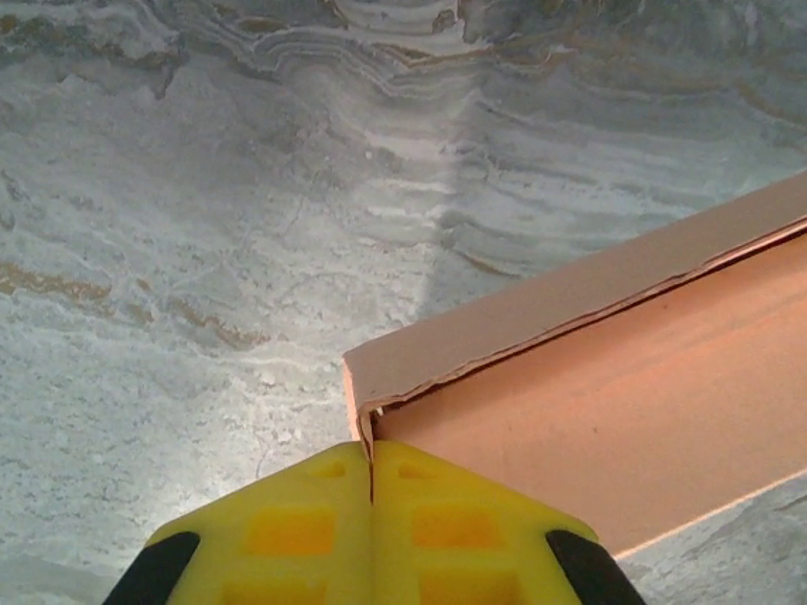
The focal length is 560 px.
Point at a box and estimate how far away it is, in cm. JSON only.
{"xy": [626, 386], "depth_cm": 10.7}
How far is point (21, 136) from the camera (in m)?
0.178
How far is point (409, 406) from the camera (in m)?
0.105
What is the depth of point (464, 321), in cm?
10.7
